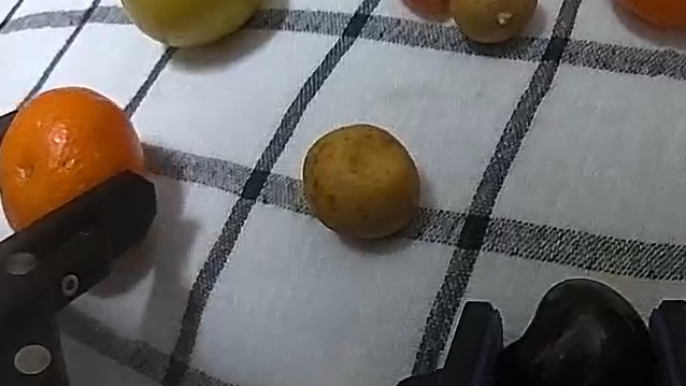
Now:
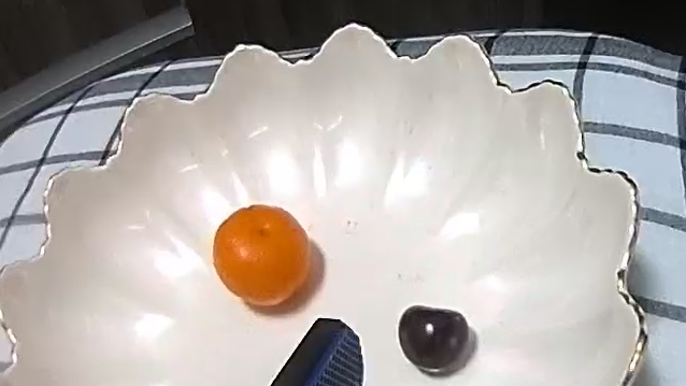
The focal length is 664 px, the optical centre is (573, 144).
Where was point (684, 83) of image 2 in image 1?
out of view
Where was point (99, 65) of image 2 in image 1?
out of view
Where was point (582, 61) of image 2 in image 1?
out of view
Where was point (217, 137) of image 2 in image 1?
out of view
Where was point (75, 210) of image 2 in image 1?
out of view
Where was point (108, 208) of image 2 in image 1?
out of view
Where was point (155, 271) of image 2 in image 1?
out of view
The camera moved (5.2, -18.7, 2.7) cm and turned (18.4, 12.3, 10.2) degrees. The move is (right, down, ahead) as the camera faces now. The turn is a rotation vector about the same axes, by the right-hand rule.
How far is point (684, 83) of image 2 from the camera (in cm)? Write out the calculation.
Same point in image 1: out of view, so can't triangulate
Estimated depth: about 39.6 cm
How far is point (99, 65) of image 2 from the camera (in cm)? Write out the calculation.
Same point in image 1: out of view, so can't triangulate
Estimated depth: about 54.3 cm
